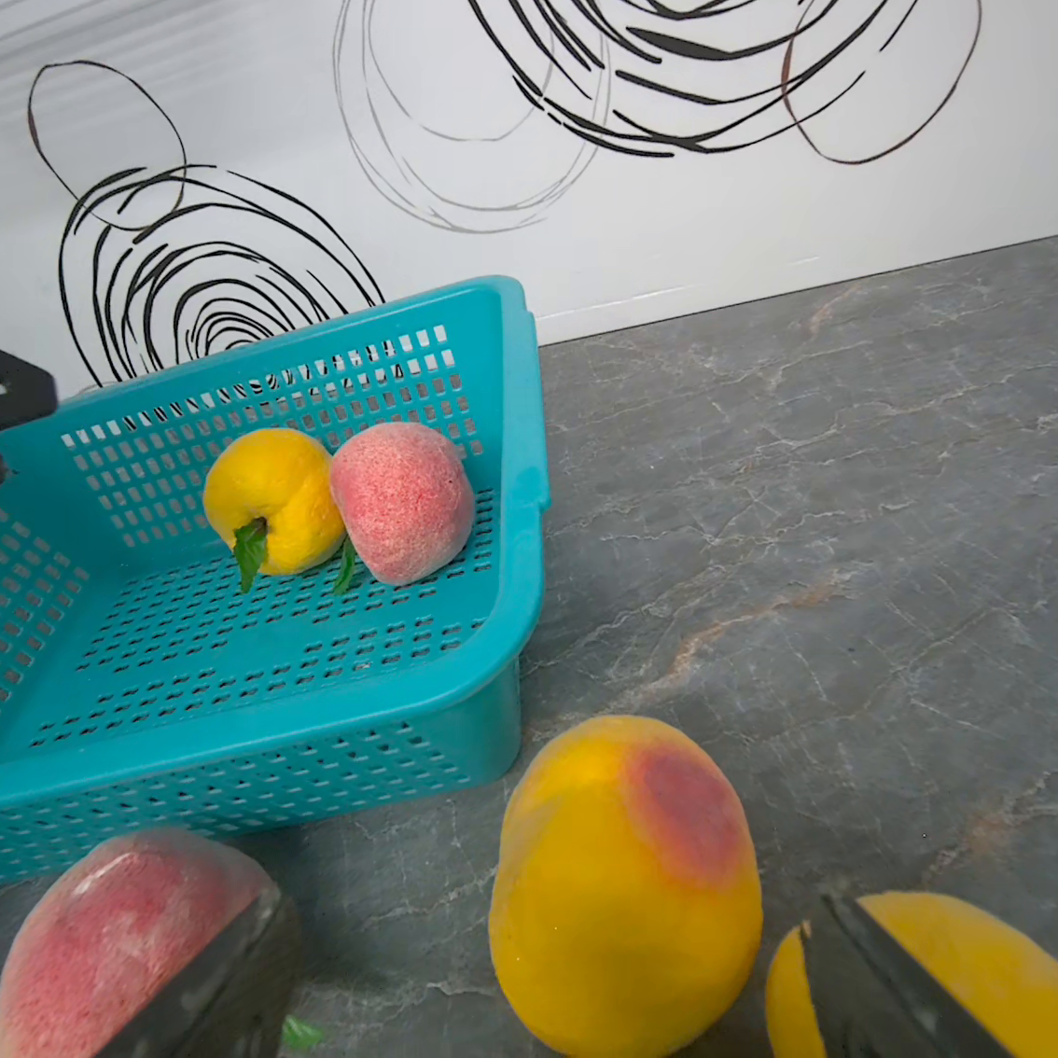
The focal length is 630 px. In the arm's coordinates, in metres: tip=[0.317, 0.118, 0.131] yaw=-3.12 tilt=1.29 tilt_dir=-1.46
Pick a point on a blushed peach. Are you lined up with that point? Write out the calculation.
Blushed peach: pixel (626, 878)
Going straight down, the gripper lands at: (649, 969)
Error right in the picture ≈ -0.003 m
Error up in the picture ≈ 0.015 m
Picture right, in the arm's axes = (cos(yaw), sin(yaw)) = (cos(-3.12), sin(-3.12)) = (-1.000, -0.022)
Picture up, in the arm's axes = (-sin(yaw), cos(yaw)) = (0.022, -1.000)
Move = error right × picture right + error up × picture up = -0.003 × (-1.000, -0.022) + 0.015 × (0.022, -1.000) = (0.003, -0.015) m
Target = tip + move = (0.317, 0.118) + (0.003, -0.015) = (0.320, 0.103) m
Distance to move = √(0.003² + (-0.015)²) = 0.015 m
Lined up (within 0.02 m)? 0.015 < 0.02, so yes
